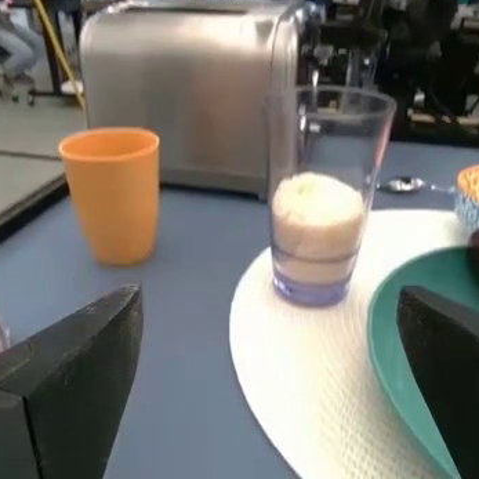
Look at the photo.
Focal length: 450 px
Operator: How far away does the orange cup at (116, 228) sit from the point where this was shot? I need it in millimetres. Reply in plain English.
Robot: I'd say 367 millimeters.
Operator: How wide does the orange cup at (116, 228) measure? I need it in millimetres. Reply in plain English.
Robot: Looks like 69 millimeters.
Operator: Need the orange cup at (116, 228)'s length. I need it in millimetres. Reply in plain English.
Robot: close to 117 millimeters
